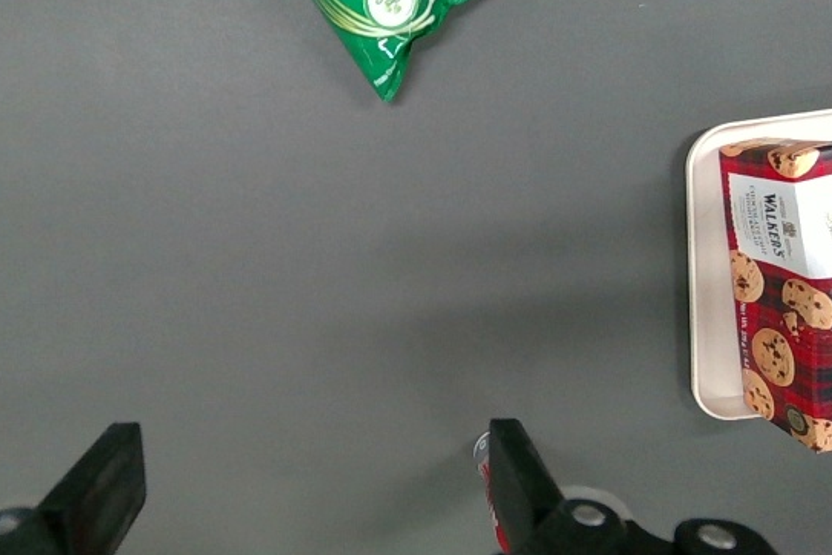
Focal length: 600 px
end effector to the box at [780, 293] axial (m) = 0.285
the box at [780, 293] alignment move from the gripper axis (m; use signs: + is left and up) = (-0.341, -0.043)
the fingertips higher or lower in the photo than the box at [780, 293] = lower
